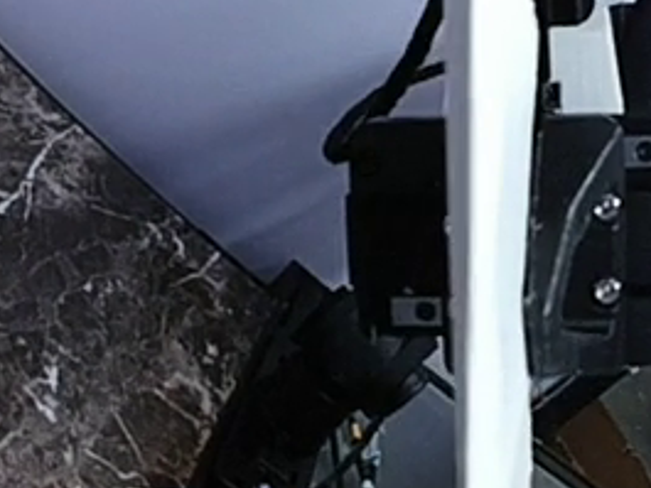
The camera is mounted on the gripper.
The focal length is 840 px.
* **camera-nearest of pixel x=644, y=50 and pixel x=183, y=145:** pixel x=644, y=50
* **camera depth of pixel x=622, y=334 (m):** 0.206
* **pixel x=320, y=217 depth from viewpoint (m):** 0.793
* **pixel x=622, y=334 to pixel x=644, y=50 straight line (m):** 0.117
